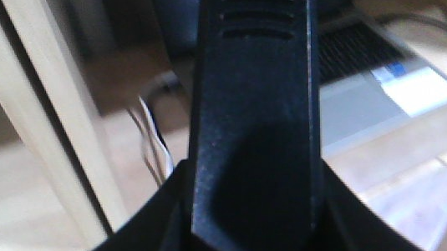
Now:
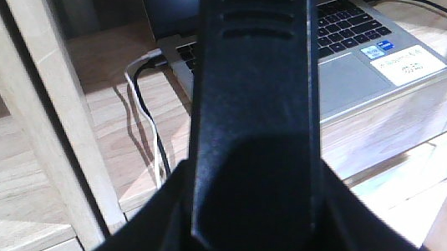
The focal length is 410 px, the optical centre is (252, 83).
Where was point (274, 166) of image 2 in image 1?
moved
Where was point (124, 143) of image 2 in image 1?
[140, 170]
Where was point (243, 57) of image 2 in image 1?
moved
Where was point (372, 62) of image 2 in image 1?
[382, 86]
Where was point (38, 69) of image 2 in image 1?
[60, 122]
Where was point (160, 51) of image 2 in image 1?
[173, 73]
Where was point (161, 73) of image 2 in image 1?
[175, 98]
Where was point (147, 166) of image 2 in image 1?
hidden
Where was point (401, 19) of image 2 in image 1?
[412, 39]
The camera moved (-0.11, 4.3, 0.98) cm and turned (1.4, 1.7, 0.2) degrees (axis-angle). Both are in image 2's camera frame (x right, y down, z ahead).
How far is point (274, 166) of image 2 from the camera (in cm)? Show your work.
Same point in image 1: it moved, so can't triangulate
Estimated depth ~ 9.5 cm
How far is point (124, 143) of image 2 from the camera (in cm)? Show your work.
Same point in image 1: (140, 170)
Lens distortion: small
Corrected for the turn = (140, 170) rotated by (-1.4, -1.7, -0.2) degrees = (126, 182)
Parallax in y = 182 - 143 = 39 px
Pixels from centre = 182 - 83 = 99 px
Depth = (focal length * move down - pixels from centre * move ahead) / parallax = (410 * 4.3 - 99 * 0.98) / 39 = (1763 - 97.02) / 39 = 1665.98 / 39 = 42.7 cm
